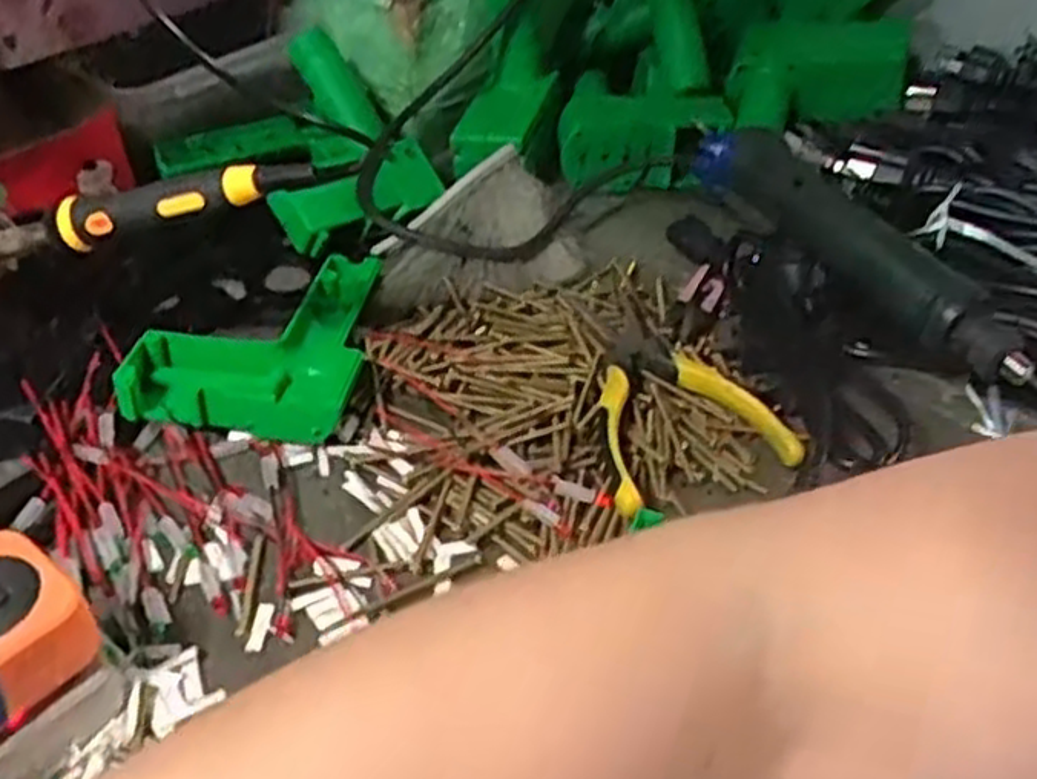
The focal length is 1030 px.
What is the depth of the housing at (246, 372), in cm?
56.2
